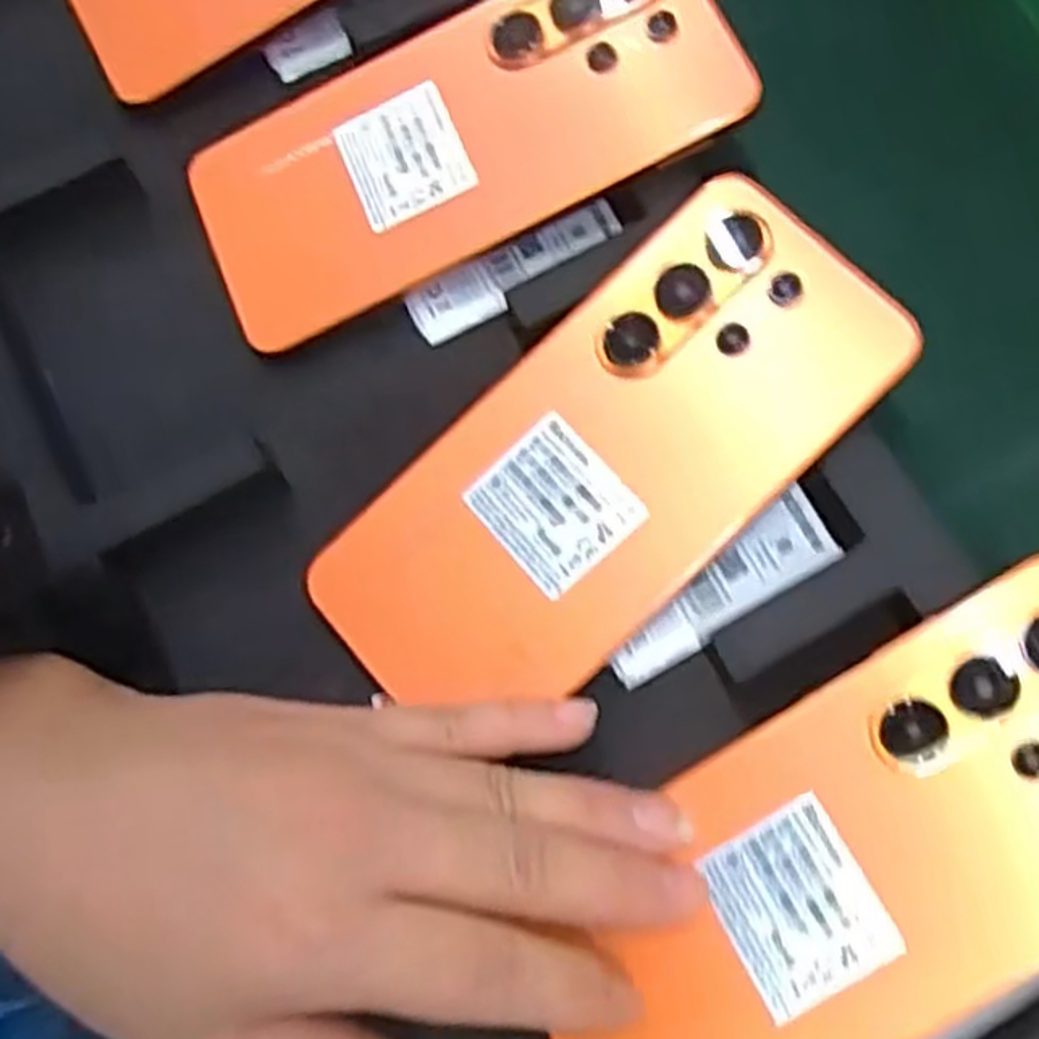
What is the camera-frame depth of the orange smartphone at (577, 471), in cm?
29.4
